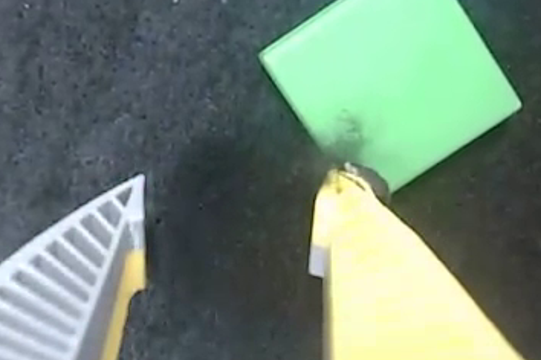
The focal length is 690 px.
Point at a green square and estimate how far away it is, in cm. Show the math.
Pixel: (390, 75)
Edge pixels: (311, 132), (471, 25)
Apparent size = sqrt((471 - 311)**2 + (132 - 25)**2) = 192 px
Real size ~ 3.5 cm
Distance from the camera = focal length * real size / apparent size = 690 * 3.5 / 192 = 12.6 cm
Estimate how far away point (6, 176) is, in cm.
13.4
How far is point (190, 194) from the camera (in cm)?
13.5
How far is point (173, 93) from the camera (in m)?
0.13
